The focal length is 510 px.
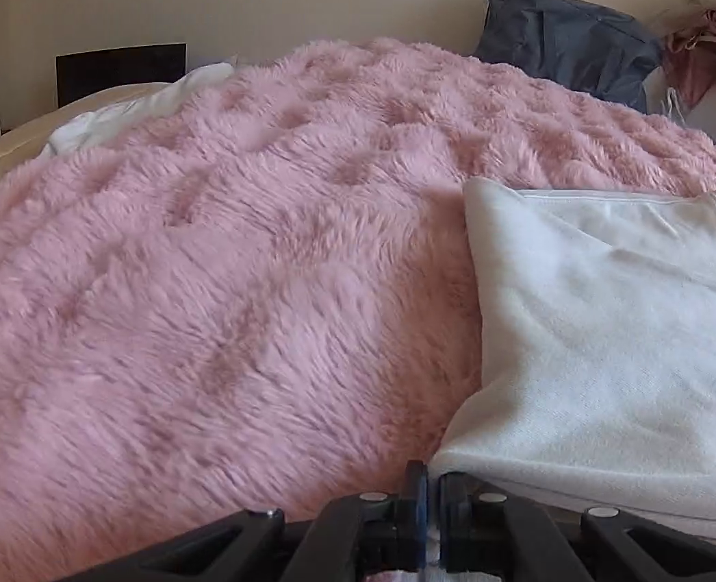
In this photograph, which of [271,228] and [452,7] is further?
[452,7]

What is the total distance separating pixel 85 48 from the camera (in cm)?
180.6

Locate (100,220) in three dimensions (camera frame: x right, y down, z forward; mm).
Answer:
(-130, -38, 232)

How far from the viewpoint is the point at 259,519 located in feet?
0.291

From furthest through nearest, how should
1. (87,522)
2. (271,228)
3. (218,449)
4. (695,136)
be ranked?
(695,136), (271,228), (218,449), (87,522)

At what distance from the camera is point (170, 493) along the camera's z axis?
0.422 ft

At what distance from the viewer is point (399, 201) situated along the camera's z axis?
278 millimetres

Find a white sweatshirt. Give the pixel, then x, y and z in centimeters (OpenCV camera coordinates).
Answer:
(699, 356), at (14.2, 2.4, 17.7)

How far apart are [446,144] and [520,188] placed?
0.071m

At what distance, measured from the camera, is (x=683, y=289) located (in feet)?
0.727

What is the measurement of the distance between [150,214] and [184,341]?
0.099m

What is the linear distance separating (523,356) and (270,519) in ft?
0.370

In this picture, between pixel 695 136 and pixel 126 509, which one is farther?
pixel 695 136

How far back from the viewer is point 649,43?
1117mm

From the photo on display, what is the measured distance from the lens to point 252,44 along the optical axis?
1.665 meters

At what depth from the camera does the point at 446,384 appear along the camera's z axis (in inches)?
6.84

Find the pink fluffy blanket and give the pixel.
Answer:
(186,314)

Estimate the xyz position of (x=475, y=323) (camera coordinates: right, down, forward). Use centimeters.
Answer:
(4.8, 1.3, 20.3)

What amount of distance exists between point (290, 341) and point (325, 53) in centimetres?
51.2
